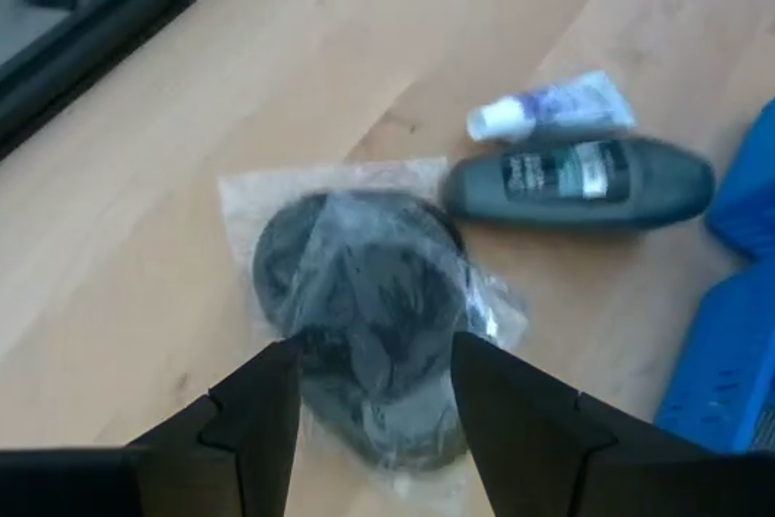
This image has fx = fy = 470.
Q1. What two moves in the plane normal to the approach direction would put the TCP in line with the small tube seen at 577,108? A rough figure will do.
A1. right: 11 centimeters and up: 5 centimeters

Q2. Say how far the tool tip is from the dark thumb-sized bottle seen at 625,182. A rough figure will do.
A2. approximately 15 centimeters

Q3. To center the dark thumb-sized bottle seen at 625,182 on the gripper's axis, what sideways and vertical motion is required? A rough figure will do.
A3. right: 11 centimeters and up: 2 centimeters

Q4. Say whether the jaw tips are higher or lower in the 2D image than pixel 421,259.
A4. lower

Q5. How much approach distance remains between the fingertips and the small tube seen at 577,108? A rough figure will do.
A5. approximately 15 centimeters

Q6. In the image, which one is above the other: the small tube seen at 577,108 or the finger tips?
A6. the small tube seen at 577,108

